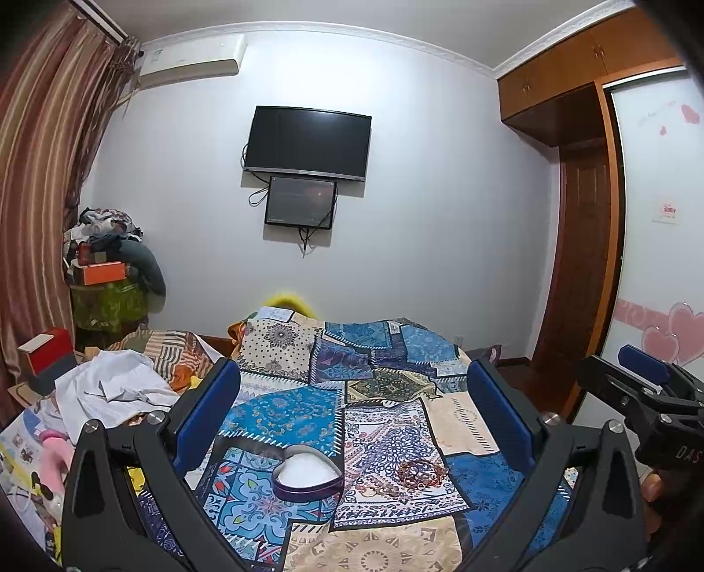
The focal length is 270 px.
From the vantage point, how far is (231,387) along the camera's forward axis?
0.097m

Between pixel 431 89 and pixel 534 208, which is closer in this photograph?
pixel 431 89

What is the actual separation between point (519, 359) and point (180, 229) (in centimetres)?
291.3

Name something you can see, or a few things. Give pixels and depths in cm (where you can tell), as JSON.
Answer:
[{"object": "wardrobe", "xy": [584, 245], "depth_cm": 150.1}, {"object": "TV", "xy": [307, 143], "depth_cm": 143.6}, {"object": "patchwork bedspread", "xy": [387, 365]}, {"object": "heart-shaped purple tin", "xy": [306, 472], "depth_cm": 32.5}]

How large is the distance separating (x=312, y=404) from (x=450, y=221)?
156.3 centimetres

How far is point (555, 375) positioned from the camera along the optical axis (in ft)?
5.427

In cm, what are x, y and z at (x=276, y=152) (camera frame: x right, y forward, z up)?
(-45.1, 141.9, 77.1)

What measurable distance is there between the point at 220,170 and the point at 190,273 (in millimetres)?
683

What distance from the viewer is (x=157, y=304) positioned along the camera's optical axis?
1.516 meters

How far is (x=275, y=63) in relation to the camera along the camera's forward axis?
4.391 feet

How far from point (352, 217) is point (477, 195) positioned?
0.926 m

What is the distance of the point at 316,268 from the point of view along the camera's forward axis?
1656mm

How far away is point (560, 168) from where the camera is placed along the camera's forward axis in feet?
5.628

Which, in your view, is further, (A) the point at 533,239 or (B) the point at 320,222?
(A) the point at 533,239

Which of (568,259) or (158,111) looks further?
(568,259)

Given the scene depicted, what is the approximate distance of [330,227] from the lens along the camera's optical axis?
1556 mm

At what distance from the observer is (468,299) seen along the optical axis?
186.4cm

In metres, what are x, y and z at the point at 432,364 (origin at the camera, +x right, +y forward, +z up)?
(0.264, 0.855, -0.271)
